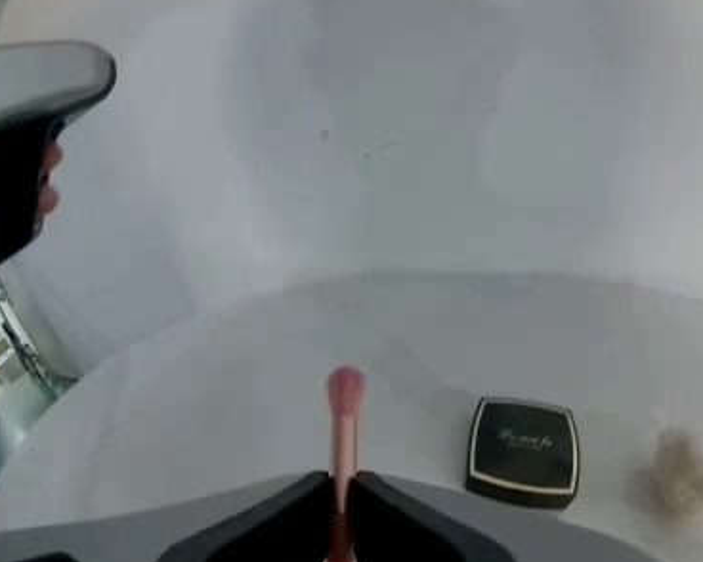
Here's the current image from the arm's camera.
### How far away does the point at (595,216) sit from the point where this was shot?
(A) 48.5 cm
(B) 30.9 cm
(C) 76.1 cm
B

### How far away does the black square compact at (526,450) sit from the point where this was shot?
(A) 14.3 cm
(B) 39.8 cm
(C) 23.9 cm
A

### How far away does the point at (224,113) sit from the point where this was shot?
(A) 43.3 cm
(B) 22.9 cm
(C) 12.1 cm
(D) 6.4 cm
A

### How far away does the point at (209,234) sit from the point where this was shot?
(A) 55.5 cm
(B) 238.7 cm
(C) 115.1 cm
A

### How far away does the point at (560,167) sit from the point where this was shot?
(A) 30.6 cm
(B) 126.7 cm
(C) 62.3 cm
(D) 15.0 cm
A

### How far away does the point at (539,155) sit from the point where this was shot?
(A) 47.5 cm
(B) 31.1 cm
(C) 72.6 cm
B

